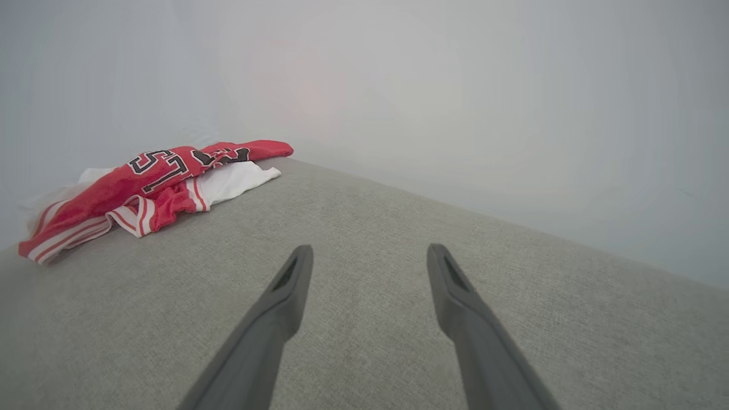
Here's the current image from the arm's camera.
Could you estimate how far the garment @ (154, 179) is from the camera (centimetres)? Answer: 36.2 centimetres
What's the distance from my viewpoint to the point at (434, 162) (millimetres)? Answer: 496 millimetres
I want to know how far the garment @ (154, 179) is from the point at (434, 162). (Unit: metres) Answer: 0.420 metres
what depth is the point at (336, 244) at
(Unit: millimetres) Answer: 292 millimetres
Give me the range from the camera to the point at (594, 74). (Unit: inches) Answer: 12.7 inches
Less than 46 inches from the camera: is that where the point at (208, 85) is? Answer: Yes
